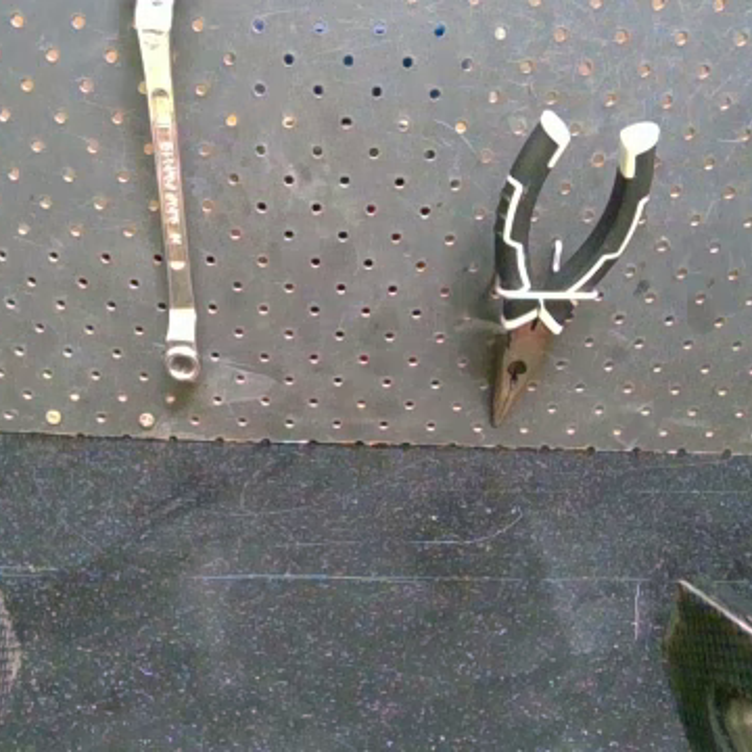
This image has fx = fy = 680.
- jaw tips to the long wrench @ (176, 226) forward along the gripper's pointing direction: 24 centimeters
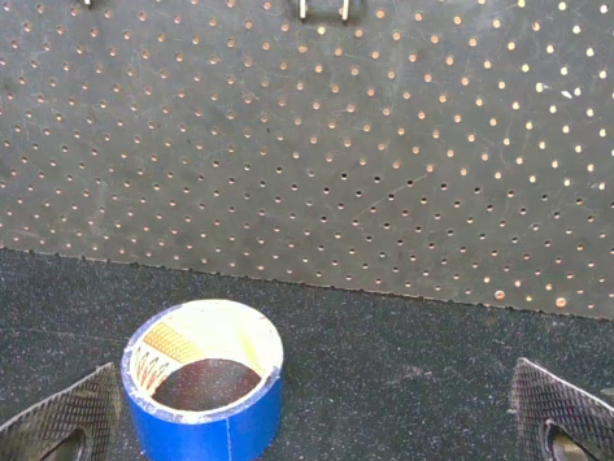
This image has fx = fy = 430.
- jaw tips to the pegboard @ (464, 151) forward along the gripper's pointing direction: 24 centimeters
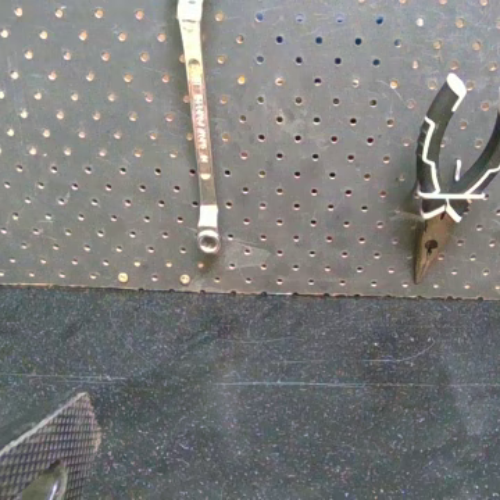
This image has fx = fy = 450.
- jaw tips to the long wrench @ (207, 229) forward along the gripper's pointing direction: 23 centimeters
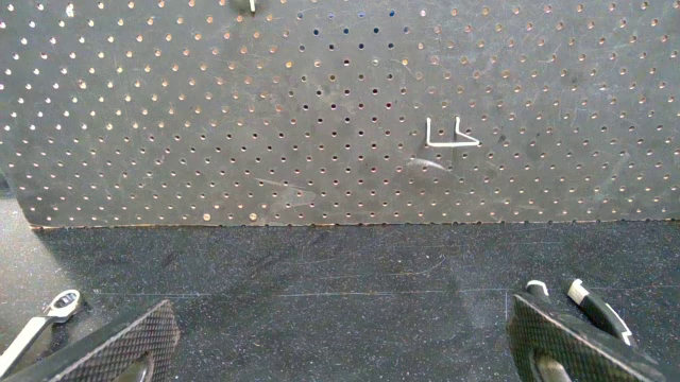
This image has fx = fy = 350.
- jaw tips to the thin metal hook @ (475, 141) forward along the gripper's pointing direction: 24 centimeters
